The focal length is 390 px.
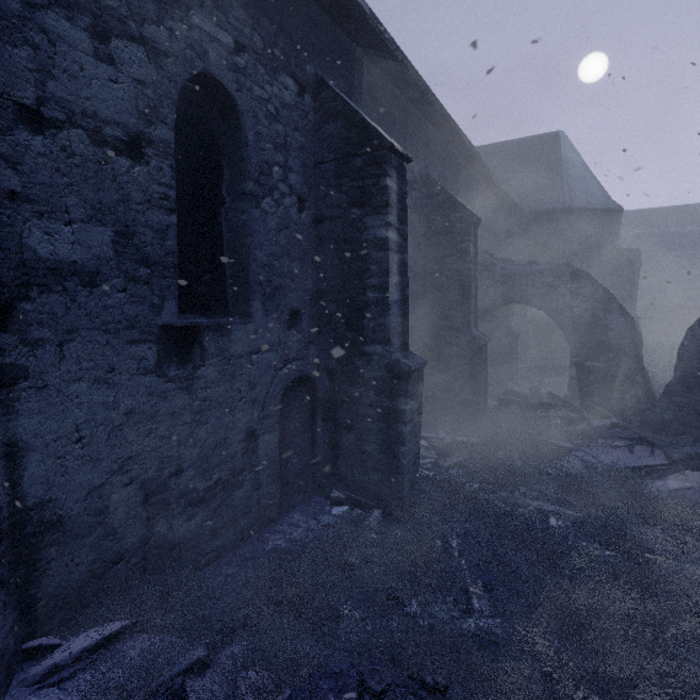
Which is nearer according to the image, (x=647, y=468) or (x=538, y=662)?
(x=538, y=662)

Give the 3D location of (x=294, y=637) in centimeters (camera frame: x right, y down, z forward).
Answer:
(-44, 225, 314)

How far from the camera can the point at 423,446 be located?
8.11 meters

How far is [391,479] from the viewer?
5.52 m

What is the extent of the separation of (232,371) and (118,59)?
3136mm

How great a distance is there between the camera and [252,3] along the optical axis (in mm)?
4408

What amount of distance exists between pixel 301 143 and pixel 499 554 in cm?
560

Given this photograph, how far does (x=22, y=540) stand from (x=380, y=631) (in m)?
3.11

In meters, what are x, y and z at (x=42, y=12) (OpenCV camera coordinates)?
(-2.29, -2.51, 2.76)

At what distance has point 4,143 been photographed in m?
2.65

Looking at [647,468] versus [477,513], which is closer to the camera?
[477,513]

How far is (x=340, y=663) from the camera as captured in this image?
119 inches

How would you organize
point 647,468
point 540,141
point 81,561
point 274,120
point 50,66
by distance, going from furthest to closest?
point 540,141
point 647,468
point 274,120
point 81,561
point 50,66

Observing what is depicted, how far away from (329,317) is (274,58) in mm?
3384

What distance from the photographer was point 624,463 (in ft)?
23.4

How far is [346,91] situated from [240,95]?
247cm

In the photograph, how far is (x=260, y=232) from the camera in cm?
482

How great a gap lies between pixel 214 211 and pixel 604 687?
5.59 meters

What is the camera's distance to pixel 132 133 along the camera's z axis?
11.1 ft

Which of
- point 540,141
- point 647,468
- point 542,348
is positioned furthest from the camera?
point 540,141

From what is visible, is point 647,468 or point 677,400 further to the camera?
point 677,400

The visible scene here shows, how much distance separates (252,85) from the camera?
451 cm

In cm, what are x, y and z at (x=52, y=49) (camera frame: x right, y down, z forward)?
(-227, -229, 284)
